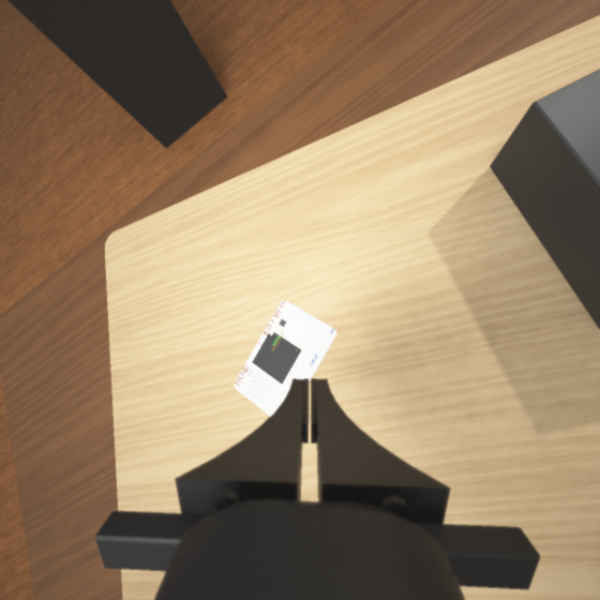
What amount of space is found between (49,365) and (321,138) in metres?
0.379

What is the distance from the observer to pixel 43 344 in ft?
0.932

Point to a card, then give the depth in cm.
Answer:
(284, 356), 20.0 cm

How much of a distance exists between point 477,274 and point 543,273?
0.037 metres

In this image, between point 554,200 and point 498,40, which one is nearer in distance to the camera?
point 554,200

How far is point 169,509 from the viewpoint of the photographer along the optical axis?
208 mm

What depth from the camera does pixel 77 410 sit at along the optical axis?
254 millimetres

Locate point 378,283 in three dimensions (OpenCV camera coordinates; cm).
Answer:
(6.1, -1.3, 18.9)

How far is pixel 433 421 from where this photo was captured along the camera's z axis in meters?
0.165

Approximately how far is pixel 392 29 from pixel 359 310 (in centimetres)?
25.6

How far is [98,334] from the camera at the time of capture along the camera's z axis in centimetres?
26.2

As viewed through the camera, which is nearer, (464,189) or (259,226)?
(464,189)

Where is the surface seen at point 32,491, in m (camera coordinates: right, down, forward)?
(-0.278, 0.199, 0.254)

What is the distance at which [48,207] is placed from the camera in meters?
1.524

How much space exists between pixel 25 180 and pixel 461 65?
8.299 ft

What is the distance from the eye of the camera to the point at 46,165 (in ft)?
5.255

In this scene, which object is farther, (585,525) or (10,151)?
(10,151)

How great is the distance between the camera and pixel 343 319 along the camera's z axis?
0.192m
